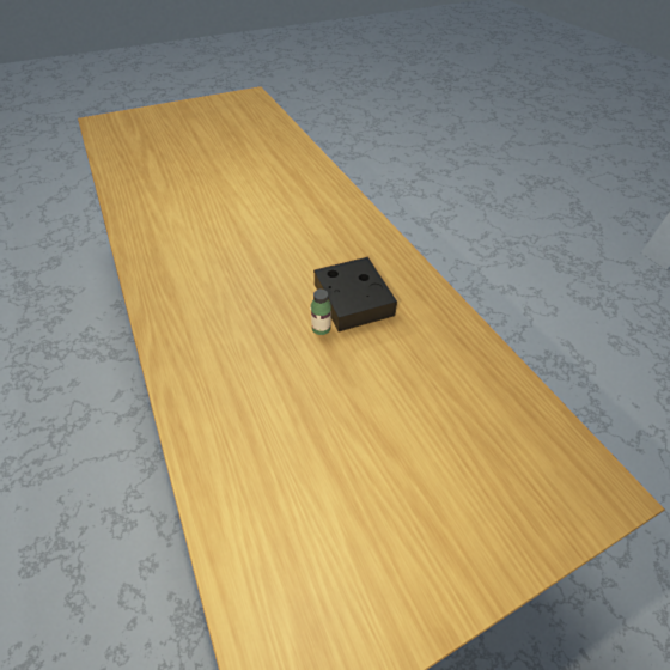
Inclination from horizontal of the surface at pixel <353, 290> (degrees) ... 0
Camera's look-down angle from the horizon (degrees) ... 50
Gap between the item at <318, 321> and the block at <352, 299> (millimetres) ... 9
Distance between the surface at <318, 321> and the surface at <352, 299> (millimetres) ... 97
